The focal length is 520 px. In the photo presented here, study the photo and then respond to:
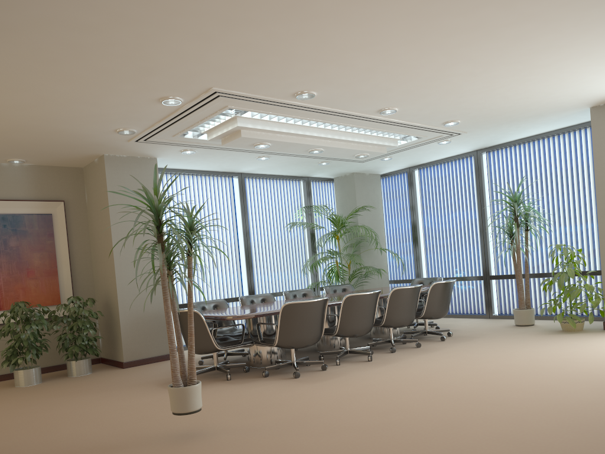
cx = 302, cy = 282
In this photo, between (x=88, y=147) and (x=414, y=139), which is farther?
(x=414, y=139)

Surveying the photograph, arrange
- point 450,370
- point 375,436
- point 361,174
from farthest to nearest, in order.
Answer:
point 361,174, point 450,370, point 375,436

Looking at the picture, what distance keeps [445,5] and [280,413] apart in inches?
135

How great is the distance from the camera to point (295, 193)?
10542 mm

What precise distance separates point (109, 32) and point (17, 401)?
411cm

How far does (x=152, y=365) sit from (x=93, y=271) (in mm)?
1862

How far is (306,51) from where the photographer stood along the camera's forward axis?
444cm

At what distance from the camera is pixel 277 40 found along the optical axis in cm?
418

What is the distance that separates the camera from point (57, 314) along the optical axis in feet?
25.2

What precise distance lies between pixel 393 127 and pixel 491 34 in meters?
2.78

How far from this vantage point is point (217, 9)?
3614 millimetres

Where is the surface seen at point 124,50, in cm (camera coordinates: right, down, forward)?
(-141, -183, 412)

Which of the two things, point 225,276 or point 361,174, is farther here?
point 361,174

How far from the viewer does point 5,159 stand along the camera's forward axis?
23.4 feet

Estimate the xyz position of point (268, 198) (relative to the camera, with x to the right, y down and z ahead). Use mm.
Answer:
(-657, -1614, 10069)

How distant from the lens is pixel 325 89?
17.8 ft

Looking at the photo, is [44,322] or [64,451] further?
[44,322]

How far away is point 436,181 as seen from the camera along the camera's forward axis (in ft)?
33.4

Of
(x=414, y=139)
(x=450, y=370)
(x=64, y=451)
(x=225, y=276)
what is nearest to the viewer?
(x=64, y=451)

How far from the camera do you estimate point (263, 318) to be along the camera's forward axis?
6.54m

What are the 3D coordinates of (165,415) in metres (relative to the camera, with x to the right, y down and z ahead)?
(-1.22, 1.19, 4.65)

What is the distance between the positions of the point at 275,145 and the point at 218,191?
8.84 ft

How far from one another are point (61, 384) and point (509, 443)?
18.0ft
